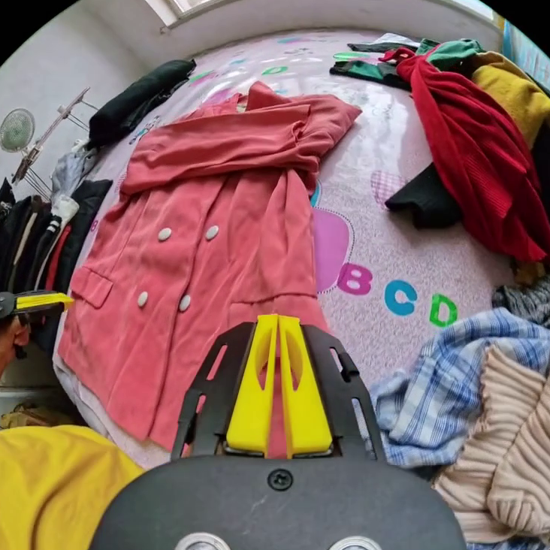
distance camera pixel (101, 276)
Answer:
roughly 38.7 cm
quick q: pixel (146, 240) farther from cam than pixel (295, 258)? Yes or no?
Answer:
yes
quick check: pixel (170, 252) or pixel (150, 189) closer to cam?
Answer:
pixel (170, 252)
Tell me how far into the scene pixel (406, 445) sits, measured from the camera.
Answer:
roughly 13.4 cm
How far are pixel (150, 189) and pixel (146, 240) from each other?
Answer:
roughly 15.6 cm
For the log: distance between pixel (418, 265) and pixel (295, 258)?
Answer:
roughly 16.6 cm
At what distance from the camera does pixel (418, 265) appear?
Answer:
roughly 24.5 cm
